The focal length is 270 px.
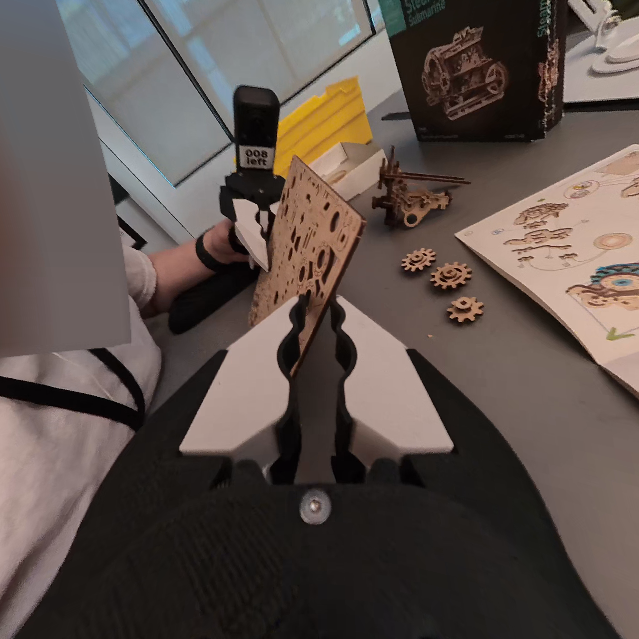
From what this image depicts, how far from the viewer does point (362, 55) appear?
2.384m

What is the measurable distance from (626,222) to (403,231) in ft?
0.540

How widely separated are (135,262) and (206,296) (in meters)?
0.118

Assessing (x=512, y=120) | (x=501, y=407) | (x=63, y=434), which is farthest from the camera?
(x=512, y=120)

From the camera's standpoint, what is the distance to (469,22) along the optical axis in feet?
0.824

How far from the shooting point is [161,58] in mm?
2107

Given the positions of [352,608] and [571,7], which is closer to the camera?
[352,608]

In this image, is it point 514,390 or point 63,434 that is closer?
point 514,390

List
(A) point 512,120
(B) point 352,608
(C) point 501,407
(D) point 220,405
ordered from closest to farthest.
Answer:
(B) point 352,608, (D) point 220,405, (C) point 501,407, (A) point 512,120

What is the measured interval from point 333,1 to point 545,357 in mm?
3346

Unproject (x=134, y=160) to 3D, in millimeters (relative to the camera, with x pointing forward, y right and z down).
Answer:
(2326, -1596, -1380)

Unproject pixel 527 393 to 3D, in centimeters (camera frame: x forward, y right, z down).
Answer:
(14.3, 11.1, 3.9)

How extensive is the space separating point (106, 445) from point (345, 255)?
28.2 centimetres

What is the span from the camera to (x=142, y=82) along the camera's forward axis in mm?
2145

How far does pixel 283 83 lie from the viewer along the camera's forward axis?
239.3 centimetres

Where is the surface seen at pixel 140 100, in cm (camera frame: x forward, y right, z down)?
(219.5, -146.0, -179.5)

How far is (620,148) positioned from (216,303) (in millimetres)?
448

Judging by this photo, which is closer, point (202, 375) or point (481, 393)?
point (202, 375)

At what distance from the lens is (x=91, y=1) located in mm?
1871

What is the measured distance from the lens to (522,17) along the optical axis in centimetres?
21.8

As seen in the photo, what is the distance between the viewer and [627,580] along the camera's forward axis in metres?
0.094

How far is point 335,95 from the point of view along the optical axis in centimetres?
47.5

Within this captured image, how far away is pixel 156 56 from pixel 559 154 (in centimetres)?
303.8
